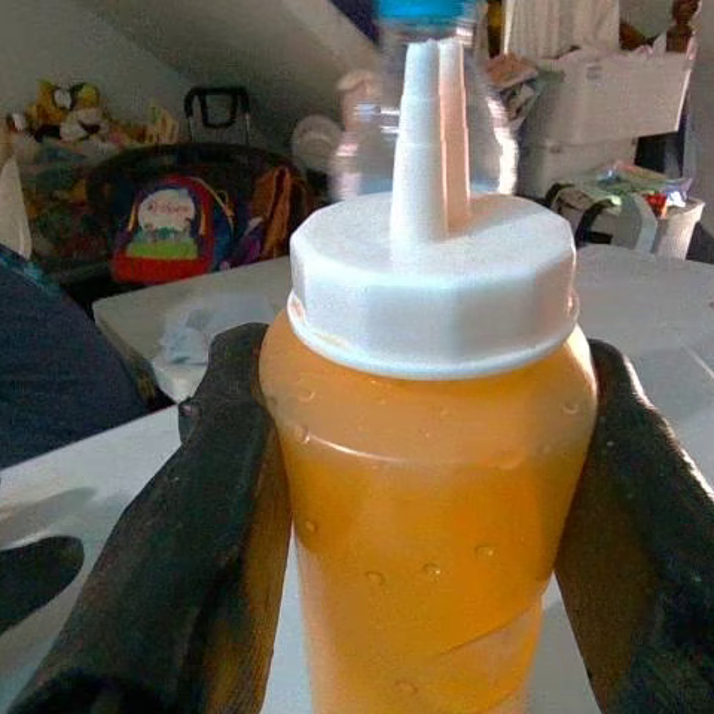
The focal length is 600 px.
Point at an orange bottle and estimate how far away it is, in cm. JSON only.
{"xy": [426, 375], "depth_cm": 6.2}
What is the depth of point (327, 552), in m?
0.077
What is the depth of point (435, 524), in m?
0.067
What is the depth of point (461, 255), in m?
0.062
